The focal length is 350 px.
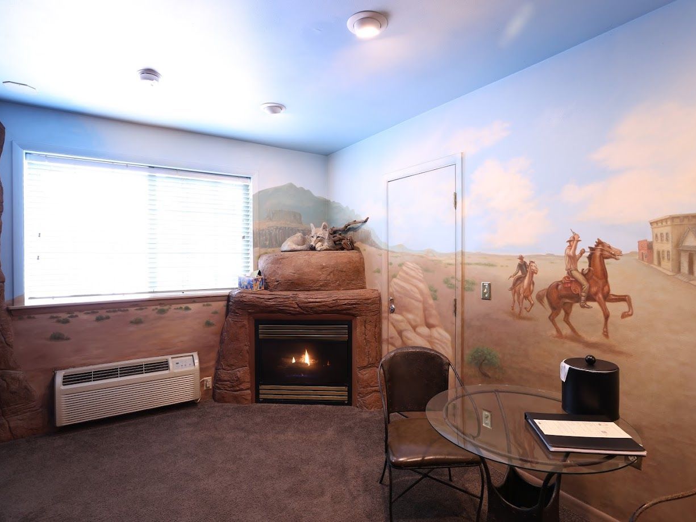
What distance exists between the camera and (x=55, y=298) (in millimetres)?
3027

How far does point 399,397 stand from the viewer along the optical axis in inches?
89.3

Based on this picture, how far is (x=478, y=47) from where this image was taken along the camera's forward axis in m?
2.09

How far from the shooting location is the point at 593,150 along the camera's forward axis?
2.01 metres

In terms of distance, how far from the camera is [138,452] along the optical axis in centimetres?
262

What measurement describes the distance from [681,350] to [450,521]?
145cm

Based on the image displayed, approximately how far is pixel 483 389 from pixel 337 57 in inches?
85.7

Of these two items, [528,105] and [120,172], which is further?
[120,172]

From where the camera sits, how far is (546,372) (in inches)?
87.5

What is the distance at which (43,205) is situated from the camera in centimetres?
299

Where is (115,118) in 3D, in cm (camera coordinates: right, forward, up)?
(-210, 318, 128)

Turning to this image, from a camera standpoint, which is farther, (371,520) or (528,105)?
(528,105)

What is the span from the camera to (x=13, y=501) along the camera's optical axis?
209 centimetres

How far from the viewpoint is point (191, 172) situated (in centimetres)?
361

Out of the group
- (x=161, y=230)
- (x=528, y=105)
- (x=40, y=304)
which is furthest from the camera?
(x=161, y=230)

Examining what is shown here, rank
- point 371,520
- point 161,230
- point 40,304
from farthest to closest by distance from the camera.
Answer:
point 161,230 → point 40,304 → point 371,520

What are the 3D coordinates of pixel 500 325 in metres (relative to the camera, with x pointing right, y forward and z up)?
(1.07, 2.49, -0.45)

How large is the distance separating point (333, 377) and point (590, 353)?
2171mm

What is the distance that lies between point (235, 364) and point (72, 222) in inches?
75.5

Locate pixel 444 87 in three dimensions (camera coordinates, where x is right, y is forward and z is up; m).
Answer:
(0.70, 2.59, 1.26)

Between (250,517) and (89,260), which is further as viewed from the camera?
(89,260)

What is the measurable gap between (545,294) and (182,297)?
310 cm

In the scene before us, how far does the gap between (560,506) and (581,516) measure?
14cm
